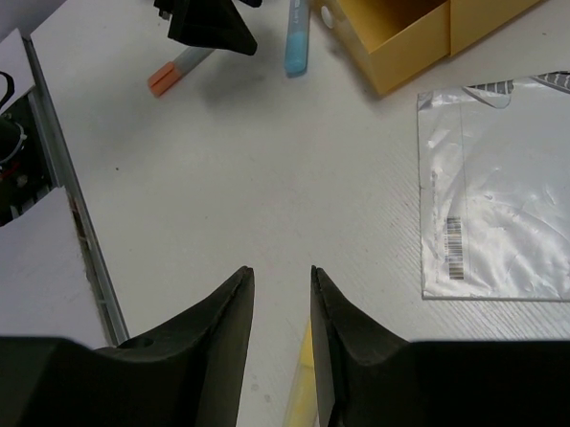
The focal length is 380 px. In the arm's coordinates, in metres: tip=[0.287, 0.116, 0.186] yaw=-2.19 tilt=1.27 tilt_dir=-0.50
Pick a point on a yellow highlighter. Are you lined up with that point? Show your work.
Yellow highlighter: pixel (302, 409)
Spot straight below the gripper: (364, 328)
Gap right in the image ≈ -0.051 m
Gap up in the image ≈ -0.061 m
Image right, in the arm's axes = (cos(yaw), sin(yaw)) = (cos(-2.19), sin(-2.19)) = (-0.580, -0.814)
Image up, in the arm's axes = (-sin(yaw), cos(yaw)) = (0.814, -0.580)
Move = gap right × image right + gap up × image up = -0.051 × (-0.580, -0.814) + (-0.061) × (0.814, -0.580) = (-0.020, 0.077) m
Target = tip + move = (0.287, 0.116) + (-0.020, 0.077) = (0.267, 0.193) m
Length of the move = √((-0.020)² + 0.077²) = 0.080 m
Lined up (within 0.02 m)? 0.080 ≥ 0.02, so no
